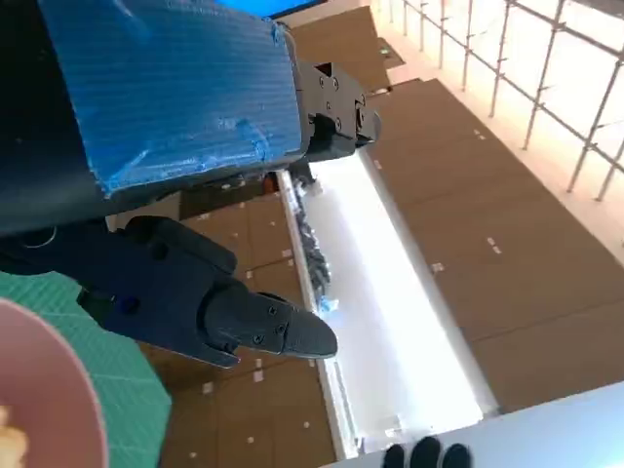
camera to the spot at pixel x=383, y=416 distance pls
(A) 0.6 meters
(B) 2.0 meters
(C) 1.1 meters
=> (B) 2.0 meters
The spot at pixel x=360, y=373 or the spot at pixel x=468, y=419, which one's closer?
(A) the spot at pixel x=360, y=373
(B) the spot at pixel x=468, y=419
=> (B) the spot at pixel x=468, y=419
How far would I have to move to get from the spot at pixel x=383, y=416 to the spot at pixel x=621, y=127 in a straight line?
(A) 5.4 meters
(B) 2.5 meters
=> (B) 2.5 meters
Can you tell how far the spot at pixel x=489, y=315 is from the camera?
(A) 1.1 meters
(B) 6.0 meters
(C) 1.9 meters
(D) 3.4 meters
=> (C) 1.9 meters
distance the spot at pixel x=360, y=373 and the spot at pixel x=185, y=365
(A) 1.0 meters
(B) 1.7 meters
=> (A) 1.0 meters
